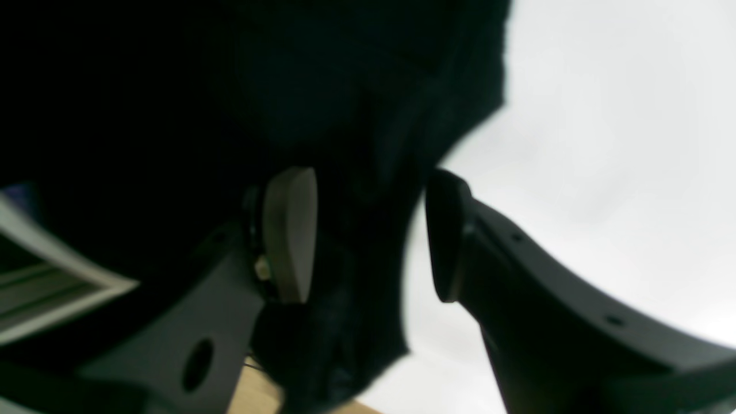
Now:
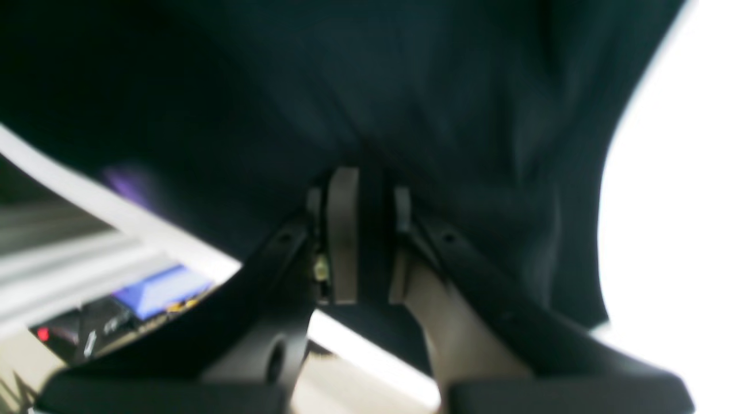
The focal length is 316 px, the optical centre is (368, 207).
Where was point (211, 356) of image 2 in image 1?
on the gripper
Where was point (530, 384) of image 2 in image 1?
on the gripper
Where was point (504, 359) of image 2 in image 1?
on the gripper
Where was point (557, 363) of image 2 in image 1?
on the gripper
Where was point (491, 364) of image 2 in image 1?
on the gripper
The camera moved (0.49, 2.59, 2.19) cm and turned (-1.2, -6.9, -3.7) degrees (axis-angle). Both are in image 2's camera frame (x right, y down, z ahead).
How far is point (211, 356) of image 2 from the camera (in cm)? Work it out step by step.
Same point in image 1: it moves with the camera, so can't triangulate
Estimated depth ≈ 4.9 cm
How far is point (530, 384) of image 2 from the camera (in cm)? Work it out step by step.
Same point in image 1: it moves with the camera, so can't triangulate
Estimated depth ≈ 4.1 cm
